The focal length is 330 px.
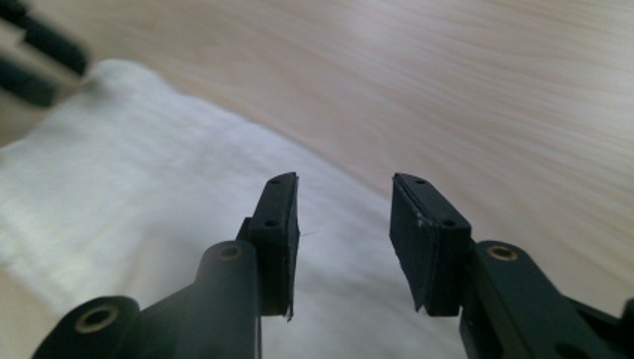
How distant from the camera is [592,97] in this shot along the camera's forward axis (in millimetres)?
180

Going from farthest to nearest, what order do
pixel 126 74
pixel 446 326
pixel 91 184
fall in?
1. pixel 126 74
2. pixel 91 184
3. pixel 446 326

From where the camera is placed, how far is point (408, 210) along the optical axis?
0.085 meters

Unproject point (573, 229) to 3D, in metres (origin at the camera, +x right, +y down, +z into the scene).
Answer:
(0.116, 0.023, 0.145)

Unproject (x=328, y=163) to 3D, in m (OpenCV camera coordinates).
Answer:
(0.007, -0.008, 0.181)

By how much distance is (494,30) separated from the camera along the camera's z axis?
21.9cm

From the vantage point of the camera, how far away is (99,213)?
18.6cm

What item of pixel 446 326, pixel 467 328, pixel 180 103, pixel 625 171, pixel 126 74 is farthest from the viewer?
pixel 126 74

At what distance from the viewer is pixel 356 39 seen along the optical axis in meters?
0.233

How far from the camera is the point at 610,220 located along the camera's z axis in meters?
0.145

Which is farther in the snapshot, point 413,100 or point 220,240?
point 413,100

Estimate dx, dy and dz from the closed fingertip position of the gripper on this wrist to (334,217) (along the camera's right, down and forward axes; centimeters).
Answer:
(0.0, 1.3, 5.1)

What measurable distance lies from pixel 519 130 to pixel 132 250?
8.54 inches

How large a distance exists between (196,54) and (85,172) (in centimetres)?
11.6

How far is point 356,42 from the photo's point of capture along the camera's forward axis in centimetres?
23.2

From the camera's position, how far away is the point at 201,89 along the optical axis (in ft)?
0.750

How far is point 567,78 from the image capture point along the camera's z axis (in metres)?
0.190

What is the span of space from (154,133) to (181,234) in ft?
0.261

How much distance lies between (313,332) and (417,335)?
0.043 meters

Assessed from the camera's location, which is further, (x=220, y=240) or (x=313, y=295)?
(x=220, y=240)

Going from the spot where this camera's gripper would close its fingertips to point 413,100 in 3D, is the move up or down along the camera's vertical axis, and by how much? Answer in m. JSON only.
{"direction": "up", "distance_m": 0.054}

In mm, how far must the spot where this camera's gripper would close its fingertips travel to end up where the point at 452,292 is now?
48

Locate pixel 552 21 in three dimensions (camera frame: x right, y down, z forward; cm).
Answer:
(15.8, -10.5, 21.6)

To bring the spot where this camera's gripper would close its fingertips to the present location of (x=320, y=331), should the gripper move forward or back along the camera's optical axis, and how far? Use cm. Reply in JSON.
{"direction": "forward", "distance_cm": 2.5}

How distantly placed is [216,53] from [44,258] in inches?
6.79

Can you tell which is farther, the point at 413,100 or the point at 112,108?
the point at 112,108

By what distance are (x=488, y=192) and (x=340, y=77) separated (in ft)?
0.379
